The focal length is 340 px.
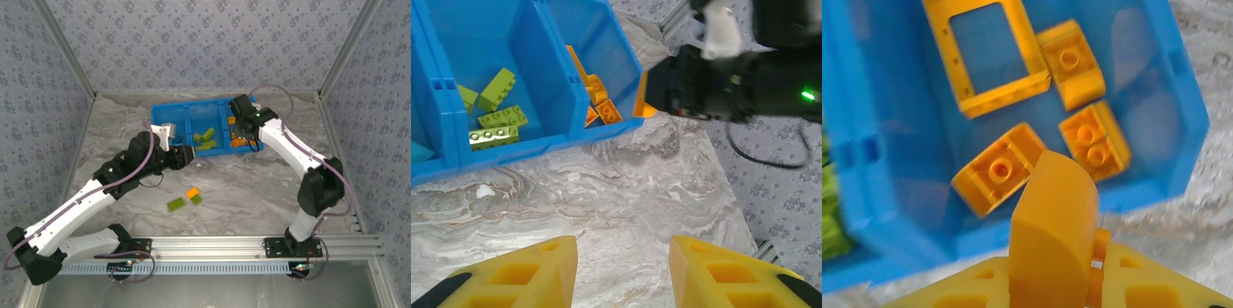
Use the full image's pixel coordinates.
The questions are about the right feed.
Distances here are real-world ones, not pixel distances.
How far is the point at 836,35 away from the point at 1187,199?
244 millimetres

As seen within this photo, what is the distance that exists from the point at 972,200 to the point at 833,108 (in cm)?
9.8

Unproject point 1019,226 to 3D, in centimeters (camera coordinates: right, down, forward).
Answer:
(-0.1, 1.4, 6.7)

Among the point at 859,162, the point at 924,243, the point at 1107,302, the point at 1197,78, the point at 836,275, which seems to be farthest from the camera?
the point at 1197,78

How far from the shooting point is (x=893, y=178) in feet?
0.50

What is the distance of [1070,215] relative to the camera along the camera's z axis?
0.07 metres

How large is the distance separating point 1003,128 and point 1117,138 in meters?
0.09

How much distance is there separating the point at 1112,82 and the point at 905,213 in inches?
6.18

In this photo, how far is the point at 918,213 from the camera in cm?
16.6

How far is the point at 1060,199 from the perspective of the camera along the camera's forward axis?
7.4cm

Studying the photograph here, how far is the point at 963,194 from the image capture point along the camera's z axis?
0.22m

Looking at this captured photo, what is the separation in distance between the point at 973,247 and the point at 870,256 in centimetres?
6.4

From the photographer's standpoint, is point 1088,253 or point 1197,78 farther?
point 1197,78

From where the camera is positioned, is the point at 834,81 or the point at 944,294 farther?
the point at 834,81

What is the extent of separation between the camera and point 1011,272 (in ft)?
0.23

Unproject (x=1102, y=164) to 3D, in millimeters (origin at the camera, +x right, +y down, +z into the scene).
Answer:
(50, 7, 226)

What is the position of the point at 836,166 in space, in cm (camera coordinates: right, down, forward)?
(-8.1, 0.5, 15.1)

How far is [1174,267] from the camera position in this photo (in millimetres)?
248

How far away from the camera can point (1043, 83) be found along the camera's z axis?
0.23 meters

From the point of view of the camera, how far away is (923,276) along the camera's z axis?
25.7 centimetres

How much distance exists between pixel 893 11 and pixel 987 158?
0.11 meters

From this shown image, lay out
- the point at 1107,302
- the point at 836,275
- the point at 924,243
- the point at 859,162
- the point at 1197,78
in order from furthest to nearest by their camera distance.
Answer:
the point at 1197,78, the point at 836,275, the point at 924,243, the point at 859,162, the point at 1107,302

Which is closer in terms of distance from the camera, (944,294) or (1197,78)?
(944,294)
